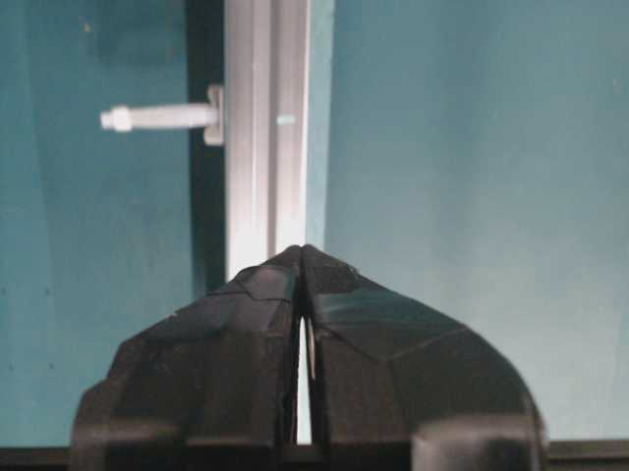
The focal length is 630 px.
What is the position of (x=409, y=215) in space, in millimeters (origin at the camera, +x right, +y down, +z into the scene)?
(48, -7, 282)

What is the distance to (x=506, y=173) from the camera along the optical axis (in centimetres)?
27.7

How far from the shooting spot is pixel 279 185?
0.221m

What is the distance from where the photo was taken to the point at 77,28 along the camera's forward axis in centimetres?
26.6

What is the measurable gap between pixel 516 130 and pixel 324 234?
96 millimetres

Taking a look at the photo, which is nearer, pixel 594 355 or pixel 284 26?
pixel 284 26

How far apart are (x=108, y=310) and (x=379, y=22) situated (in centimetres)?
18.3

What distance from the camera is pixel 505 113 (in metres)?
0.269

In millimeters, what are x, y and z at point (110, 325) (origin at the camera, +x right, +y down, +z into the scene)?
(-94, 46, 304)

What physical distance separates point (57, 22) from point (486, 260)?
21.7cm

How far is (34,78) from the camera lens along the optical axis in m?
0.272

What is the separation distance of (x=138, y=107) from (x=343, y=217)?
10.3cm

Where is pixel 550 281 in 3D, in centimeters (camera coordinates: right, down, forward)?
(11.6, 2.3, 29.2)

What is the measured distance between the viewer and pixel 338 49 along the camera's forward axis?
0.863 feet

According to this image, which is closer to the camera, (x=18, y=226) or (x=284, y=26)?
(x=284, y=26)

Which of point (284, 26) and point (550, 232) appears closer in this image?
point (284, 26)

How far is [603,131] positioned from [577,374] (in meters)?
0.119

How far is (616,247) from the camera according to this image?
0.948 ft

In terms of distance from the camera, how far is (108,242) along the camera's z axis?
292 millimetres

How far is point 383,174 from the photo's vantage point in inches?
10.89

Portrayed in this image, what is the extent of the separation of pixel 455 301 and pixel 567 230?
0.060m
